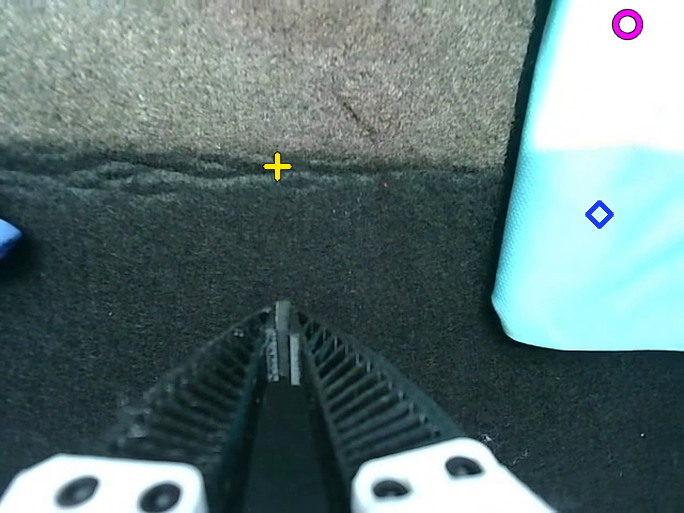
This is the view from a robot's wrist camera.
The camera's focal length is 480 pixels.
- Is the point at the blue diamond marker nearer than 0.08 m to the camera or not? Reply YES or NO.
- NO
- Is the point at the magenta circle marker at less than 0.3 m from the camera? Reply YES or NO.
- YES
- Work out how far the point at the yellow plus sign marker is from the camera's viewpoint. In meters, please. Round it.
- About 0.19 m.
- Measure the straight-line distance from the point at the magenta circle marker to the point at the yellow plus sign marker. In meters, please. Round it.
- Somewhere around 0.14 m.
